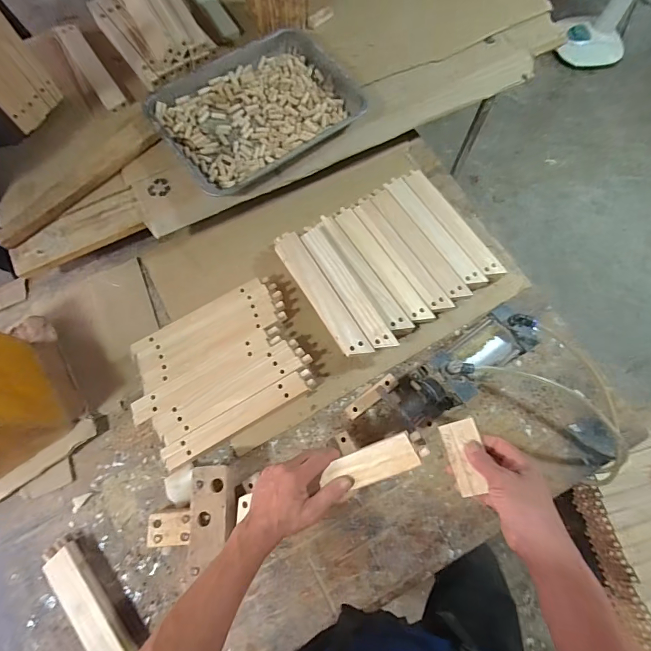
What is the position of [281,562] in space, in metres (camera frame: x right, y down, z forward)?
(-0.073, 0.397, 0.641)

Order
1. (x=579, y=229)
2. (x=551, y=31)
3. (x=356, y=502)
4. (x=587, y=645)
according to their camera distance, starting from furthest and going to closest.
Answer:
(x=579, y=229), (x=551, y=31), (x=356, y=502), (x=587, y=645)

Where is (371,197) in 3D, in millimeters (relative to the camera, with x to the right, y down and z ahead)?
(97, -271, 813)

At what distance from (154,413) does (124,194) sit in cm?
43.9

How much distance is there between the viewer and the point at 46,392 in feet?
2.173

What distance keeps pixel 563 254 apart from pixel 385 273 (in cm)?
112.2

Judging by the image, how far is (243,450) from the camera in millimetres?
693

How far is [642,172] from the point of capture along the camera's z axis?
5.201 feet

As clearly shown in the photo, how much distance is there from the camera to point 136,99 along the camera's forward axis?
0.823 metres

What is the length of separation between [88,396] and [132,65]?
2.322 ft

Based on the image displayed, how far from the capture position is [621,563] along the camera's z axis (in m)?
1.051

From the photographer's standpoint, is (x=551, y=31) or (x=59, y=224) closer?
(x=59, y=224)

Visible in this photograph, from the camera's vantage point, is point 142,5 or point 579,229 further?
point 579,229

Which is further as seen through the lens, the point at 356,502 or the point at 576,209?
the point at 576,209

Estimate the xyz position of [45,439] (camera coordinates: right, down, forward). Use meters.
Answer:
(-0.479, 0.195, 0.655)

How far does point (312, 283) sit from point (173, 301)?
290 mm

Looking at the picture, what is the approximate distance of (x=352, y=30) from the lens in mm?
851

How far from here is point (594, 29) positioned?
1711 mm

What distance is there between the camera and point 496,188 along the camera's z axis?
1.632m

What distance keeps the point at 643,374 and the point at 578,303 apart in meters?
0.349

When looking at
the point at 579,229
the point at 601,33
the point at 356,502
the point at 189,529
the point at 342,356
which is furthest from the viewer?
the point at 601,33

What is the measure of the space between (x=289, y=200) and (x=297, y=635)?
2.633 feet

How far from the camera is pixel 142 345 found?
709 millimetres
